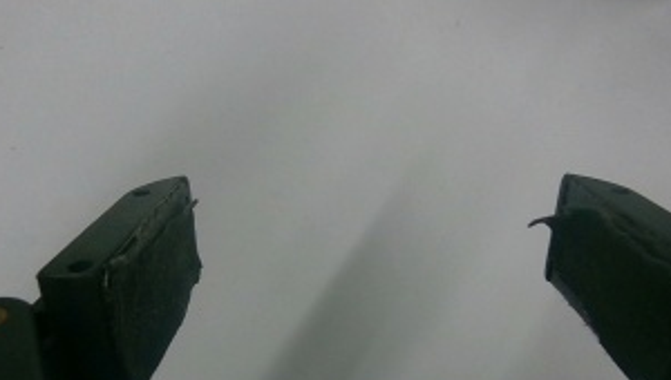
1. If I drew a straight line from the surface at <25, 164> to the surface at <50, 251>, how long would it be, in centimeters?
3.3 centimeters or so.
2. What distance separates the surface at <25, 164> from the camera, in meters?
It's 0.170 meters away.
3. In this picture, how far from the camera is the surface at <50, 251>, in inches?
About 6.4 inches.
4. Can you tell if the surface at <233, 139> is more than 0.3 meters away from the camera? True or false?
False
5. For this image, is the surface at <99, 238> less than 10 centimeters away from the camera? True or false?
True
